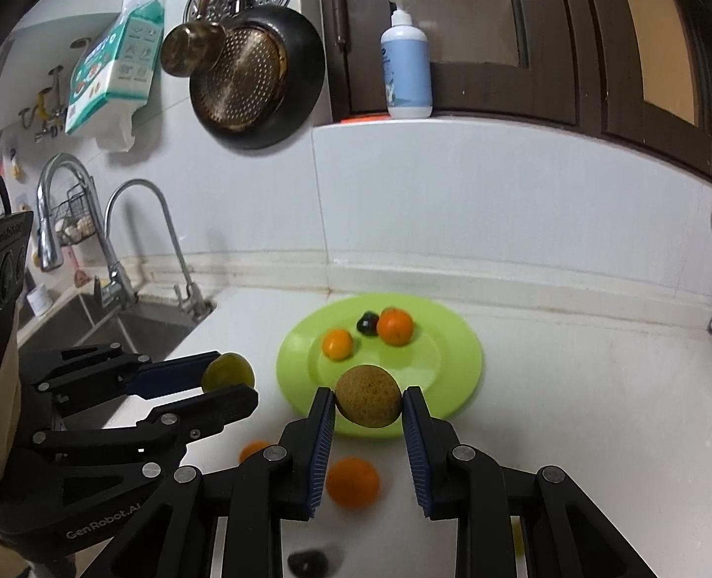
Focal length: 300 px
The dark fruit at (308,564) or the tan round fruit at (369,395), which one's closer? The tan round fruit.
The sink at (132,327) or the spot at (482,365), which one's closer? The spot at (482,365).
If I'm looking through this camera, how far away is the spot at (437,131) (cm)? Approximately 32.3 cm.
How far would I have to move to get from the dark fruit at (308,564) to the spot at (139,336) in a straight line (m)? Approximately 0.489 m.
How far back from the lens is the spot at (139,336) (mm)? Approximately 446 mm.
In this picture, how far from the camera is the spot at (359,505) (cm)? Approximately 17.3 cm.
